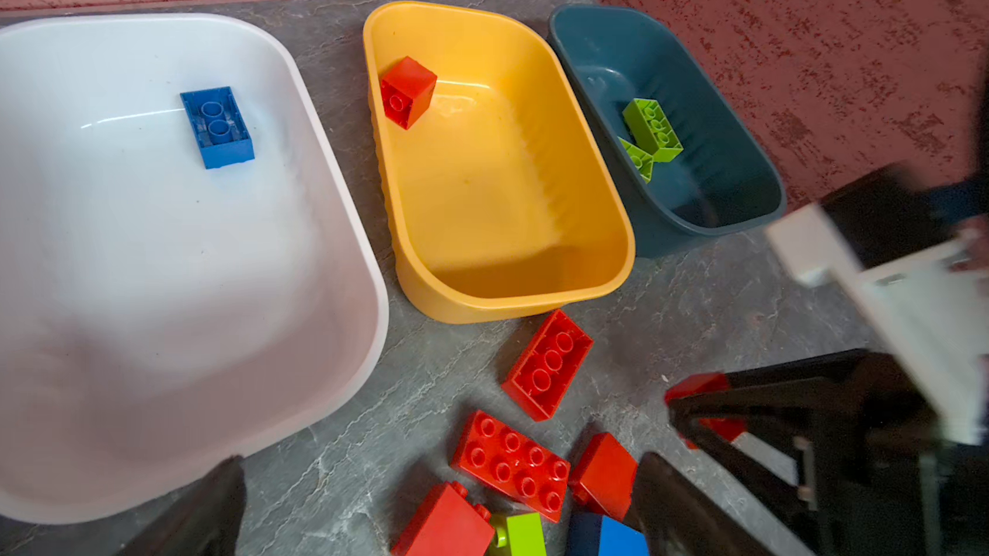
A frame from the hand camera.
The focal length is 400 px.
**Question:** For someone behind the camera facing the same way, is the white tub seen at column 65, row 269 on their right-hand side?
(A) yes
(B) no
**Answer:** (B) no

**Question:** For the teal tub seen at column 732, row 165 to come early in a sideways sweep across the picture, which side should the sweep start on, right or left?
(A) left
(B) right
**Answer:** (B) right

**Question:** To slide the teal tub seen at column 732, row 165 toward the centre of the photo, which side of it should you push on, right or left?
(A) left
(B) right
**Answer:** (B) right

